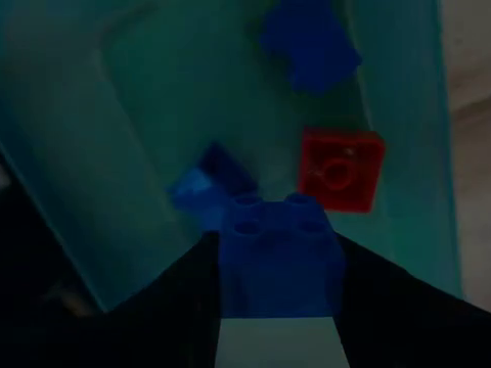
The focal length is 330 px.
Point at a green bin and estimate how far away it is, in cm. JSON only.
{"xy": [121, 134], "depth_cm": 16.8}
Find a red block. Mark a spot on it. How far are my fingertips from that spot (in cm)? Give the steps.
Where the fingertips would meet: pixel (275, 245), depth ≈ 11.0 cm
Red block: pixel (340, 169), depth ≈ 14.2 cm
Forward = object depth - fingertip depth = 14.2 - 11.0 = 3.2 cm
Right of the fingertips ≈ 3.1 cm
Down from the fingertips ≈ -2.7 cm
Distance = √(forward² + right² + down²) = √(3.2² + 3.1² + (-2.7)²) = 5.2 cm
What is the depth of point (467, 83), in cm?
14.3
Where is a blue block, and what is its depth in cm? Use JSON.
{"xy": [282, 257], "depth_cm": 7.9}
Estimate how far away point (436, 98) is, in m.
0.15
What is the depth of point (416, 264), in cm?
18.4
